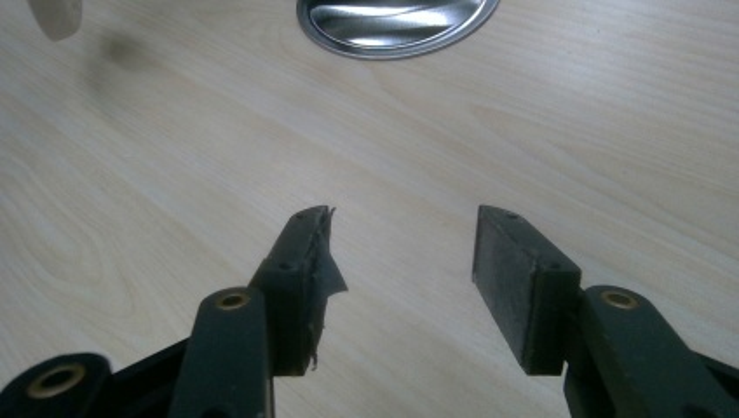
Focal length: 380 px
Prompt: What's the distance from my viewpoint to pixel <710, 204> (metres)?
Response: 0.17

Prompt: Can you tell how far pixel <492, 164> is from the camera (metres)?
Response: 0.20

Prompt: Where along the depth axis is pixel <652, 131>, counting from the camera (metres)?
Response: 0.19

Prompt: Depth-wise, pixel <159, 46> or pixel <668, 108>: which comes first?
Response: pixel <668, 108>

